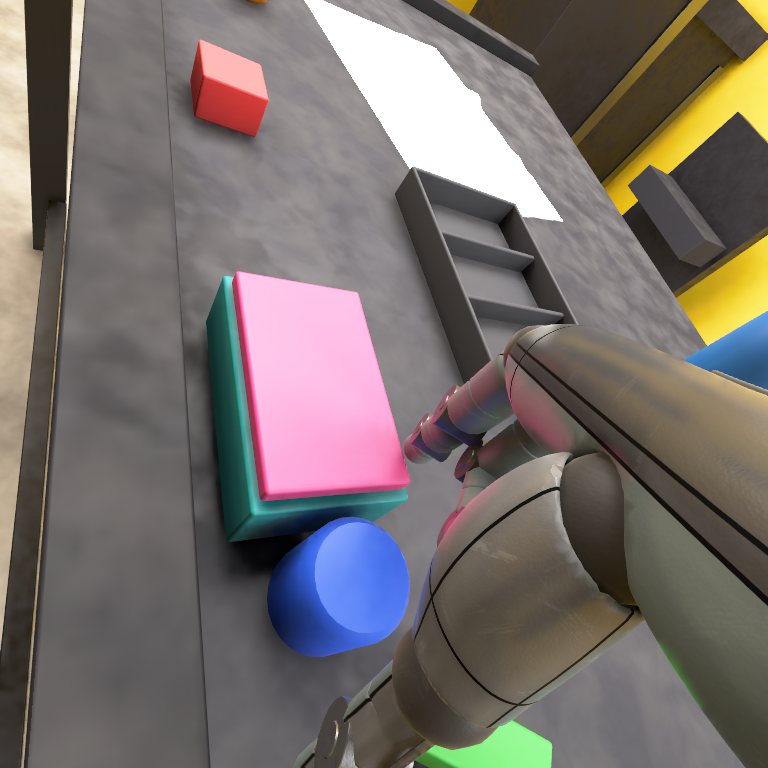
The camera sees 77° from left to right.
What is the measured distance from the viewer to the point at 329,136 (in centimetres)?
46.5

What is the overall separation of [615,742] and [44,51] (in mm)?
1069

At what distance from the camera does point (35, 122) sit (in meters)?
0.82

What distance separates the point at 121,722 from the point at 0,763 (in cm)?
60.9

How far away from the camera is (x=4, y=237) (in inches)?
39.91

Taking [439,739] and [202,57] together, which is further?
[202,57]

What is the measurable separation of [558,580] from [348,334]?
0.20 m

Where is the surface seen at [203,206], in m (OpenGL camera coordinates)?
(-0.125, 0.122, -0.332)

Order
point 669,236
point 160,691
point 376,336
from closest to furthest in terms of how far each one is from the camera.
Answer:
point 160,691 → point 376,336 → point 669,236

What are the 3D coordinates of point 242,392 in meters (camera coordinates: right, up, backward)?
(-0.066, -0.004, -0.223)

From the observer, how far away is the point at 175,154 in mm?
345

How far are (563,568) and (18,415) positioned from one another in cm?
103.3

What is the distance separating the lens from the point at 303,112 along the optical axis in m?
0.46

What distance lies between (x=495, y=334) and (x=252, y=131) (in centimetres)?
26.5

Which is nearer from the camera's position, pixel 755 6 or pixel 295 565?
pixel 295 565

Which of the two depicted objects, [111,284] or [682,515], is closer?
[682,515]

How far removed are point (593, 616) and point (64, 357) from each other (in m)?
0.21

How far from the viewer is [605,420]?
8.7cm

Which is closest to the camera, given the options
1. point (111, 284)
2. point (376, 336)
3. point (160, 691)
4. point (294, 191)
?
point (160, 691)

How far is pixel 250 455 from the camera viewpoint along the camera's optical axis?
209 mm

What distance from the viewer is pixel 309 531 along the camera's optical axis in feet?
0.81

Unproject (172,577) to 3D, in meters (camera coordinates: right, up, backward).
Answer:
(-0.078, -0.071, -0.177)

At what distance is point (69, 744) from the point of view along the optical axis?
142 millimetres
